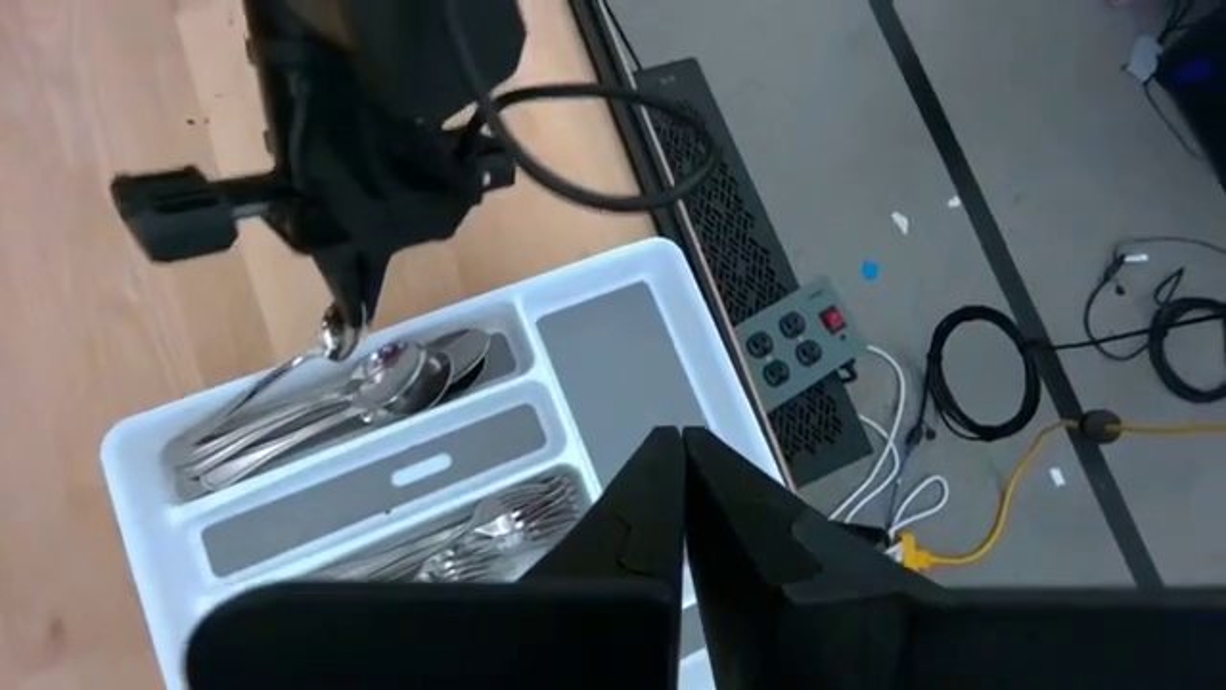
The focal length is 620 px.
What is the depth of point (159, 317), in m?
0.425
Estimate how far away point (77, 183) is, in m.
0.432
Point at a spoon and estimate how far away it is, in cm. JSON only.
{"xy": [219, 449], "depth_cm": 40.5}
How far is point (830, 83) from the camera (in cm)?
161.5
